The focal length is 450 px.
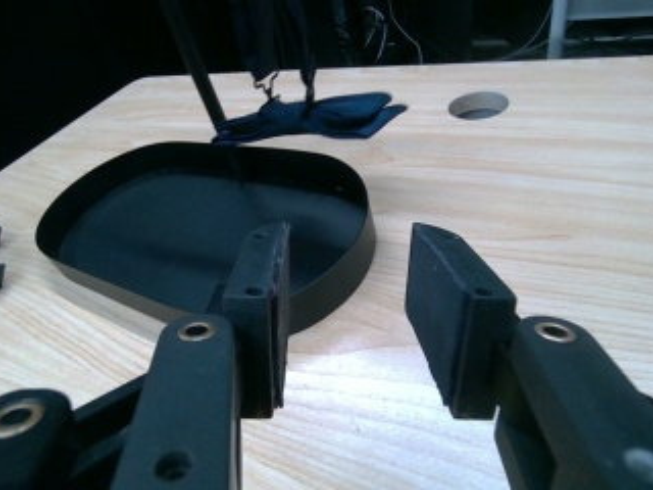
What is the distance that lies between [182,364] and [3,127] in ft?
4.100

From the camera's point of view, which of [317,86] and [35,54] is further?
[35,54]

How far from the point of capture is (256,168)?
14.63 inches

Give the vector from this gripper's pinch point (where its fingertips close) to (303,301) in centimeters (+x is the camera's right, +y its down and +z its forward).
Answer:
(-1.8, 2.4, 12.5)

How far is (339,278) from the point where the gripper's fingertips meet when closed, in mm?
135

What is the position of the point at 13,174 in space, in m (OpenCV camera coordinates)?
(-0.390, -0.088, 0.537)

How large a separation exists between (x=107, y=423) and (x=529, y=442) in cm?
6.3

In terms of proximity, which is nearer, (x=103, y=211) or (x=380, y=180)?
(x=380, y=180)

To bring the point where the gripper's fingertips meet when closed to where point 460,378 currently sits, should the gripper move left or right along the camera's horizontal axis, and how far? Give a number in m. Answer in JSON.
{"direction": "right", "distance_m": 0.018}

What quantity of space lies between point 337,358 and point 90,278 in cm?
18.3

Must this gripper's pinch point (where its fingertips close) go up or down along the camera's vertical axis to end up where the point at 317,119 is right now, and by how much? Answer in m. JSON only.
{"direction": "up", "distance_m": 0.079}

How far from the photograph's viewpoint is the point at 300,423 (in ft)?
0.697

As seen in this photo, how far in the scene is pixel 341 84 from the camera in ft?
1.600

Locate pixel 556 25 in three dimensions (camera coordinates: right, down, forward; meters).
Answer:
(0.705, -0.675, 1.375)

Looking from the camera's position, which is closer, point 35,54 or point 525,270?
point 525,270

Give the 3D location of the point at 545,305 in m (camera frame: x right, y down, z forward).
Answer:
(0.111, 0.031, 0.228)

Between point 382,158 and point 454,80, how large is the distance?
0.443ft

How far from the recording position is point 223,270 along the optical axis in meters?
0.305

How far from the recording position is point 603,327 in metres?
0.213

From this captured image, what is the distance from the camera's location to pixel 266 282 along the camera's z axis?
3.05 inches

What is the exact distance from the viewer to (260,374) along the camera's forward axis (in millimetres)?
76

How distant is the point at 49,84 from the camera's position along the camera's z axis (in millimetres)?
1106

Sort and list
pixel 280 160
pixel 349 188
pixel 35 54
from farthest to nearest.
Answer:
pixel 35 54 → pixel 280 160 → pixel 349 188

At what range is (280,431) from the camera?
212 mm

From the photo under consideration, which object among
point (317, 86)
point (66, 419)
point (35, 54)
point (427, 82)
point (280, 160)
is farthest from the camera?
point (35, 54)

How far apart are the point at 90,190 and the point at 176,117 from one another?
6.74 inches

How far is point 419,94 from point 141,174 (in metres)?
0.282
